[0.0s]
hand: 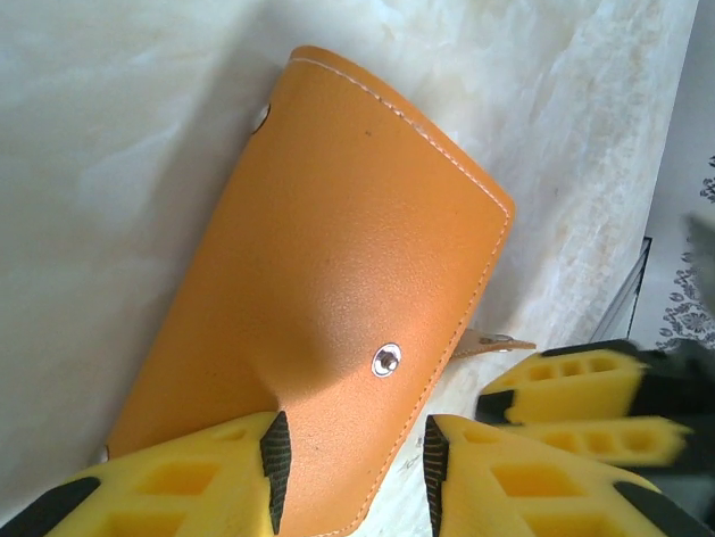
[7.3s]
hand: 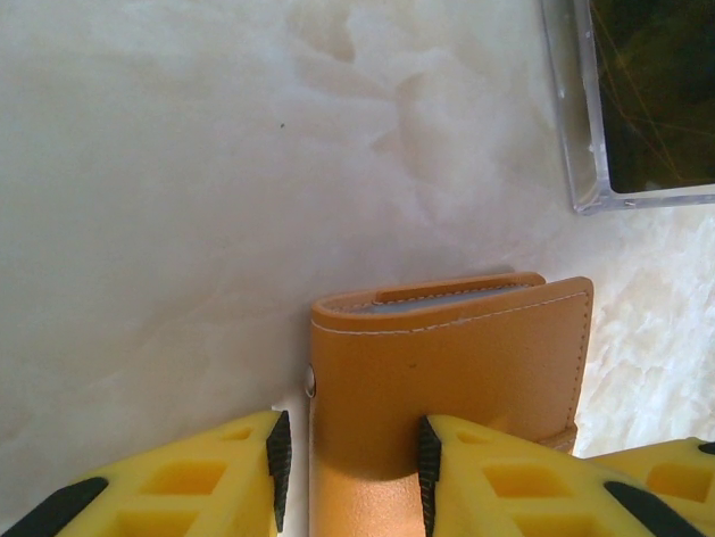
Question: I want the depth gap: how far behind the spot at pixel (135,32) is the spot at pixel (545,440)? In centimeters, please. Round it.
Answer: 5

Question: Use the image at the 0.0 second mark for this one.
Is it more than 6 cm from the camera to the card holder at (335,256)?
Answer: yes

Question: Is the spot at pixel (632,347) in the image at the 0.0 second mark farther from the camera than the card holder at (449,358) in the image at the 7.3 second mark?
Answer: yes

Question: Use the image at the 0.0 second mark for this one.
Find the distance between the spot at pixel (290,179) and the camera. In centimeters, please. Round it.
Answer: 8

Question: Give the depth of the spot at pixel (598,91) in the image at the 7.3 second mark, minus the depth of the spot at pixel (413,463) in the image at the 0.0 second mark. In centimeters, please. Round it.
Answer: -8

